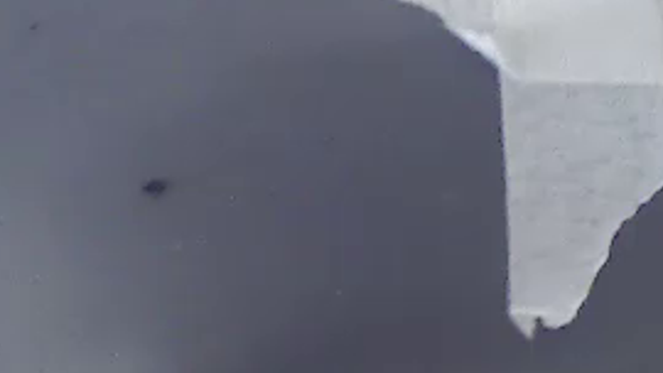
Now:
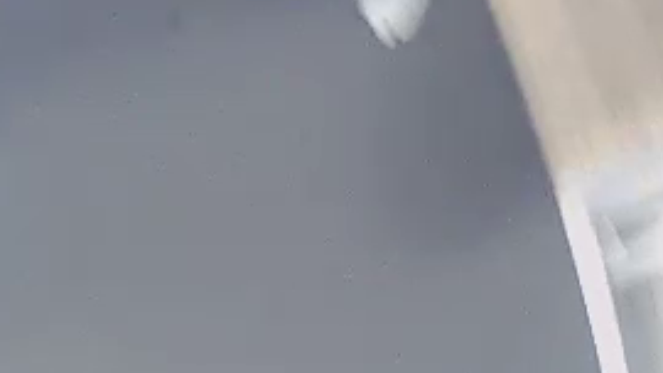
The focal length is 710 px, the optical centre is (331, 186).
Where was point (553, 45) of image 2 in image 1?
out of view
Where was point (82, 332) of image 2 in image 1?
out of view
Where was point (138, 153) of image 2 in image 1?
out of view
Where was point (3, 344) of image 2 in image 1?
out of view
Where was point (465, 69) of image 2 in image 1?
out of view
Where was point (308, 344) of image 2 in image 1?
out of view
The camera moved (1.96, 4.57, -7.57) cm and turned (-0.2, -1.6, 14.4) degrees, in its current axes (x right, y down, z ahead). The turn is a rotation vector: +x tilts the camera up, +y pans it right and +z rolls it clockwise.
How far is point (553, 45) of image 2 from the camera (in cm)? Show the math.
Same point in image 1: out of view, so can't triangulate
Estimated depth ≈ 16.9 cm
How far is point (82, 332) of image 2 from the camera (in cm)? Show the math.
Same point in image 1: out of view, so can't triangulate
Estimated depth ≈ 15.9 cm
